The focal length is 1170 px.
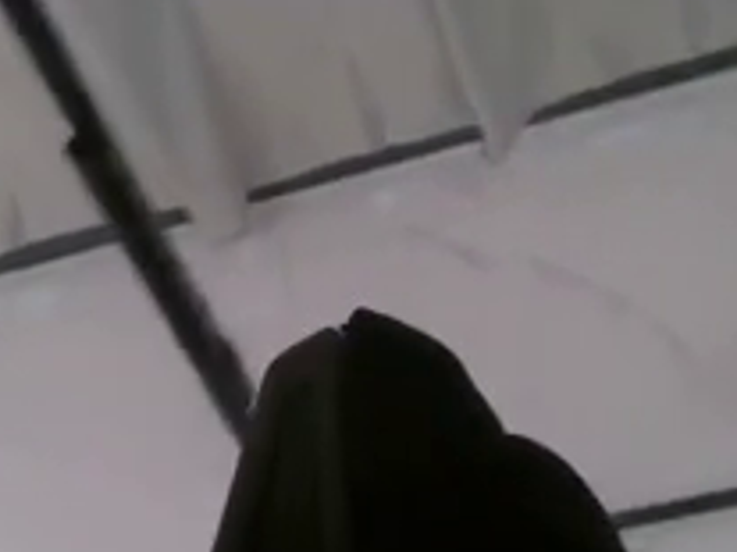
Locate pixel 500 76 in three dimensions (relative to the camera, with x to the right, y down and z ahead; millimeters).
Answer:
(165, -253, 1558)

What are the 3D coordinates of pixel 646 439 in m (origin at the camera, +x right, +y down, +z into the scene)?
(0.305, 0.185, 1.315)

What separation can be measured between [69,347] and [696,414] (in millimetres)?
821

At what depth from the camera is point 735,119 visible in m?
1.584

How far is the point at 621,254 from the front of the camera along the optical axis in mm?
1486

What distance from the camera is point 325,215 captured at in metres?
1.635

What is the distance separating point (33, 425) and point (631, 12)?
3.116ft

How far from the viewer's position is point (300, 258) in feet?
5.235

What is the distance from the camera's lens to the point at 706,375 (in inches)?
53.16

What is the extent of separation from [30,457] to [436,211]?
2.071 feet

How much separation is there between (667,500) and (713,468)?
6.3cm

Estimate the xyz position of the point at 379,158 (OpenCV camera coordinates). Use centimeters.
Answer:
(1.0, -16.0, 165.5)

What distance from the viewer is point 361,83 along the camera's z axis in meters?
1.593

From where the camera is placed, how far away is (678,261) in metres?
1.460

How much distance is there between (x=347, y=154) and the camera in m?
1.653

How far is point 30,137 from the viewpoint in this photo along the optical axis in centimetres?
156.8

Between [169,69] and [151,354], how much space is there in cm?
37.1
